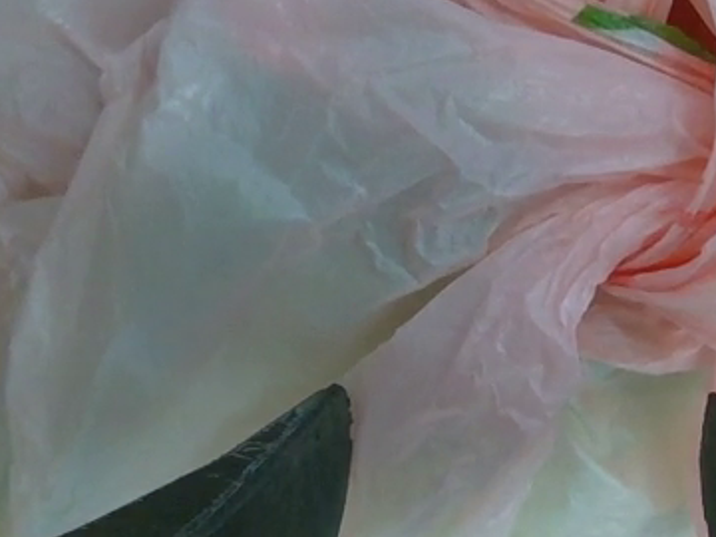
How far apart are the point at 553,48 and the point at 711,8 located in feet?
0.08

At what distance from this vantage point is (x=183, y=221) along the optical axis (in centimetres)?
13.8

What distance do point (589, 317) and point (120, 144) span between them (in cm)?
7.7

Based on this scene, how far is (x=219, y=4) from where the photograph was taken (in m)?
0.13

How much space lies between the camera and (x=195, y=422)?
0.492ft

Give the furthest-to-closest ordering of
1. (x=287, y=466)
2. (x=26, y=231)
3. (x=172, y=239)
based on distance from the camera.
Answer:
(x=26, y=231) → (x=172, y=239) → (x=287, y=466)

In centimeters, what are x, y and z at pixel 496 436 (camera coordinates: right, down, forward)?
(2.1, 2.6, 13.0)

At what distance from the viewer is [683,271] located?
12.2 centimetres

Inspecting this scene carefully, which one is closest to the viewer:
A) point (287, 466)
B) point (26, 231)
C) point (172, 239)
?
point (287, 466)

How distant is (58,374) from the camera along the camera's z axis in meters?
0.15

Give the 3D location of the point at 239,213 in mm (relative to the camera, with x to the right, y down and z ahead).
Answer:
(-17, -8, 135)

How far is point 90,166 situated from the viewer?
0.14 meters

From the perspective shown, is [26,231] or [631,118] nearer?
[631,118]

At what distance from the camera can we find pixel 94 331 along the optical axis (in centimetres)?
14.8

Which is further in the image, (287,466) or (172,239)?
(172,239)

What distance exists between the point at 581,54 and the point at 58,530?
11.9 cm

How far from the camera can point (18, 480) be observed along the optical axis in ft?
0.53

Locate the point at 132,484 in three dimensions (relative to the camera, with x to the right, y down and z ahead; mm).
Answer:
(-37, 37, 155)

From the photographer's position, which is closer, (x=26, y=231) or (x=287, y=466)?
(x=287, y=466)

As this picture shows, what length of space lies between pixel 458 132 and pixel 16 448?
0.10m

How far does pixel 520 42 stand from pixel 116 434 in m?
0.09

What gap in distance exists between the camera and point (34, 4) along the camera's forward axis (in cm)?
16.3

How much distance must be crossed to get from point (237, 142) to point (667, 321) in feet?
0.23
